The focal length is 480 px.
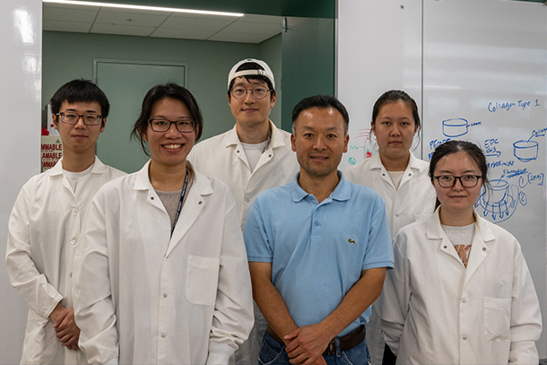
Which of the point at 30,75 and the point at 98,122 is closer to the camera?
the point at 98,122

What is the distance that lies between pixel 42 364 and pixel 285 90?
2634 millimetres

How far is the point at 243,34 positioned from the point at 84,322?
5538 millimetres

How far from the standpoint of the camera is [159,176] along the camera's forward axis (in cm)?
174

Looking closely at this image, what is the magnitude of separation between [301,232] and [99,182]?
96cm

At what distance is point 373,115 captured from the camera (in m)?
2.40

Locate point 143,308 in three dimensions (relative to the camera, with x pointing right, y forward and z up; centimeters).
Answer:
(-44, 162, -43)

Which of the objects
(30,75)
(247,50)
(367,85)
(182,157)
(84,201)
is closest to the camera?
(182,157)

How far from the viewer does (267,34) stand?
651 cm

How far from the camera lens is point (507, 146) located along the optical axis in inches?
138

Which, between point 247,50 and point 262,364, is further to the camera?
point 247,50

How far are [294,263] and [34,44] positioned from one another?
1.98 meters

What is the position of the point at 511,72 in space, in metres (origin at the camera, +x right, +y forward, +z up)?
(1.74, 3.52, 0.81)

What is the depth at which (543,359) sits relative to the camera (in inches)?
138

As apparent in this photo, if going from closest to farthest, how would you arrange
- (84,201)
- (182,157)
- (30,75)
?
(182,157)
(84,201)
(30,75)

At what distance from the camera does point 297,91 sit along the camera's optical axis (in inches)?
145

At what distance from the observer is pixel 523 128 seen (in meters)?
3.53

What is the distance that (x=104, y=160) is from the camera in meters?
6.48

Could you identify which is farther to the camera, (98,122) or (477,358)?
(98,122)

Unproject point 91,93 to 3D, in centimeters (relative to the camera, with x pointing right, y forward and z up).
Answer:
(-79, 210, 39)

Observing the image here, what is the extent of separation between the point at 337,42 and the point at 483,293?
200 cm

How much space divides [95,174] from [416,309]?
1.48 meters

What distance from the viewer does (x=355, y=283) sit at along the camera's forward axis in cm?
178
